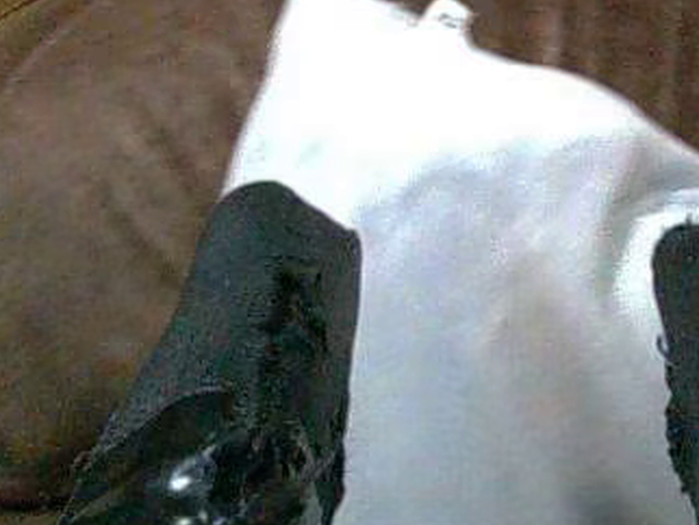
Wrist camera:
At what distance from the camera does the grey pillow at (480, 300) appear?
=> 17.2 cm
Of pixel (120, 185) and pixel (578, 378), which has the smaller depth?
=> pixel (578, 378)
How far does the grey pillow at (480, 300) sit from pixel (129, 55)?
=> 48.9 cm
